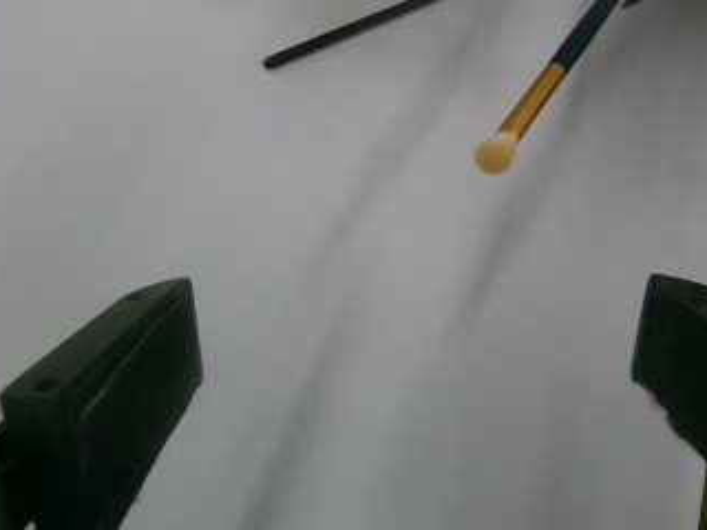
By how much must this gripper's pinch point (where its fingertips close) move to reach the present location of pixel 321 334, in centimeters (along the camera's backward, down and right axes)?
(-7.7, 2.1, -2.7)

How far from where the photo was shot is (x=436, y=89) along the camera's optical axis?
251 mm

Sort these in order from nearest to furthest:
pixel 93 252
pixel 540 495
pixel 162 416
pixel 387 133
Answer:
pixel 162 416, pixel 540 495, pixel 93 252, pixel 387 133

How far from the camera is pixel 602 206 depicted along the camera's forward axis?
0.230m

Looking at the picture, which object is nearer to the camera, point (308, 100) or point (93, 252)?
point (93, 252)

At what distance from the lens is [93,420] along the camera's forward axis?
6.2 cm

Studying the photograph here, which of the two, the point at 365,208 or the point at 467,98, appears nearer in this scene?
the point at 365,208

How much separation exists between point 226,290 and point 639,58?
0.898 ft

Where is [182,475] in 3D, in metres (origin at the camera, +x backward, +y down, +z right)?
(-0.163, 0.072, -0.058)

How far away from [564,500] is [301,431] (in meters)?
0.099

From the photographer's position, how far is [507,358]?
19.2 cm

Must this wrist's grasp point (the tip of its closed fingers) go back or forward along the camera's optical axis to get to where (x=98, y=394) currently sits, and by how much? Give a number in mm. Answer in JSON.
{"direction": "back", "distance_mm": 49}

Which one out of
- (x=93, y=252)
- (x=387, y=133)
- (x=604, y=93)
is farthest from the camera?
(x=604, y=93)

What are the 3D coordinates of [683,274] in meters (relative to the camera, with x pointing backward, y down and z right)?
(-0.217, 0.005, 0.154)

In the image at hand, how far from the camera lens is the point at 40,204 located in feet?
0.657

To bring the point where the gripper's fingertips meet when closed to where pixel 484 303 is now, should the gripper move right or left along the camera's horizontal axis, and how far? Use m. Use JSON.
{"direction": "right", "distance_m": 0.042}

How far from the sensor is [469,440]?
0.177 m

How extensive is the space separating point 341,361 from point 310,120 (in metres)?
0.119

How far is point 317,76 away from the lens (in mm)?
246

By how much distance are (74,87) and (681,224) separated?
0.986 ft

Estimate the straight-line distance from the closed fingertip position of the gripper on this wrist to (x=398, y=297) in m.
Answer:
0.087

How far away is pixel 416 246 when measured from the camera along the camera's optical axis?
0.210 meters

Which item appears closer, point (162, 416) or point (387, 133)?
point (162, 416)

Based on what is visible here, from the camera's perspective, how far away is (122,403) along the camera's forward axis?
6.8 centimetres

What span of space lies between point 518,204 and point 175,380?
186mm

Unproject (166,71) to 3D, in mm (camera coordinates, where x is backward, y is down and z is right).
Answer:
(-237, -95, -92)

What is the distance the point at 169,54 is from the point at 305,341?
0.164 m
